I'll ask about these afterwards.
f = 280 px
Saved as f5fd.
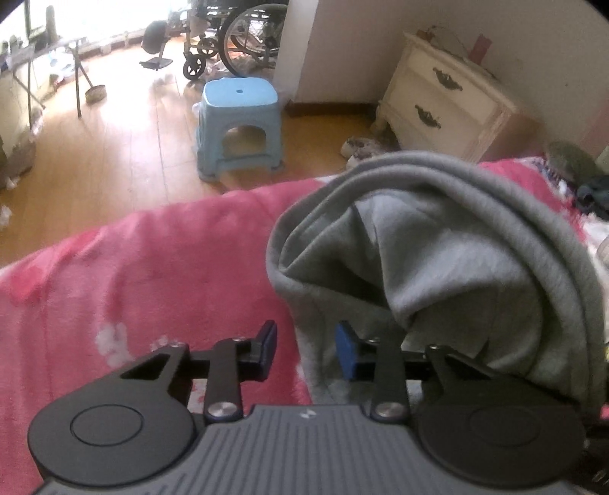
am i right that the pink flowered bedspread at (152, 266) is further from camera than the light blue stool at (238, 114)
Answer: No.
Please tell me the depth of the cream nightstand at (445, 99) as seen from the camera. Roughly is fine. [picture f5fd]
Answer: 0.83 m.
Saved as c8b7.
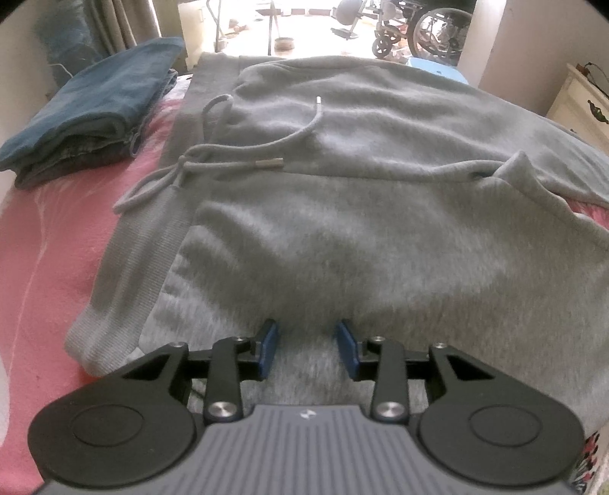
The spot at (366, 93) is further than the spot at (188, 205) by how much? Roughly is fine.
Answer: 0.07 m.
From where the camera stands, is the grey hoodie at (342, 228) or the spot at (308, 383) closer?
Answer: The spot at (308, 383).
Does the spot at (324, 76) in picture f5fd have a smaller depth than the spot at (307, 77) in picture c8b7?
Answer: No.
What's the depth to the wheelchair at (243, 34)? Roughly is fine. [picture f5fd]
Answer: 1.17 m.
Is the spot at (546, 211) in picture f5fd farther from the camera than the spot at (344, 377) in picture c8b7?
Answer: No.
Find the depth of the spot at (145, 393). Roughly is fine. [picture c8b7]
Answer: 0.06 m.
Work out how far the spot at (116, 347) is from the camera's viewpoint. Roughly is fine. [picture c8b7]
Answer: 0.13 m.
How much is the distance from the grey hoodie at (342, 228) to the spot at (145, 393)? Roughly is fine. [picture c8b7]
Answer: 0.14 m.
